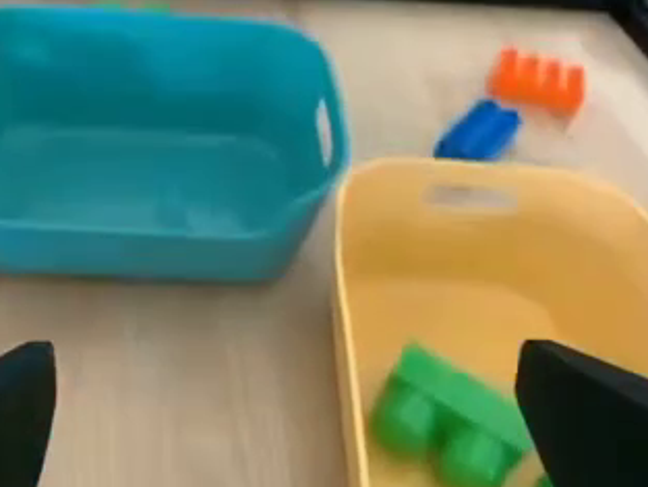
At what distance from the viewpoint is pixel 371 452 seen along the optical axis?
291 millimetres

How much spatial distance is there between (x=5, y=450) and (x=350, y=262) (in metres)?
0.263

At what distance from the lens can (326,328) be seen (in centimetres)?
33.5

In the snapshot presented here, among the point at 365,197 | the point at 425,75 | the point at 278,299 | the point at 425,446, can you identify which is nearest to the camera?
the point at 425,446

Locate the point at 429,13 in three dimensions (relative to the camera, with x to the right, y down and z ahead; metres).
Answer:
(0.086, -0.194, 0.582)

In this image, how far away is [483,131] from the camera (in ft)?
1.445

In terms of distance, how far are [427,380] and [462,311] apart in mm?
78

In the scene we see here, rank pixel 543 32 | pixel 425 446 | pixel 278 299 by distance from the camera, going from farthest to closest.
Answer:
1. pixel 543 32
2. pixel 278 299
3. pixel 425 446

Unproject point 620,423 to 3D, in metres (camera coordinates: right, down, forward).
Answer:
(0.036, 0.022, 0.088)

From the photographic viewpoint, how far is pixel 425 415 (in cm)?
28.1

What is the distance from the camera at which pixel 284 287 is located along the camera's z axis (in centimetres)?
34.7

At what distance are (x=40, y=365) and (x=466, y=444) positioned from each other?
21.8 centimetres

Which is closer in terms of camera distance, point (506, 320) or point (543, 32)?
point (506, 320)

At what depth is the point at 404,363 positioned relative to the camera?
0.290 metres

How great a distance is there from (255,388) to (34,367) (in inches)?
8.61

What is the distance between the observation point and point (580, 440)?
9.5 cm

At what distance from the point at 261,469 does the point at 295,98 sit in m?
0.207

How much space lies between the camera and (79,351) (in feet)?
0.971

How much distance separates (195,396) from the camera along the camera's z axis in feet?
0.964

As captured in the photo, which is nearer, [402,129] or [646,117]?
[402,129]

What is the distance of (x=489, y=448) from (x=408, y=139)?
0.234 metres

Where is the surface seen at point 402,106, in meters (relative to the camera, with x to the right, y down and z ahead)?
(0.053, -0.095, 0.480)

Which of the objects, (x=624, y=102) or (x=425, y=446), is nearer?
(x=425, y=446)
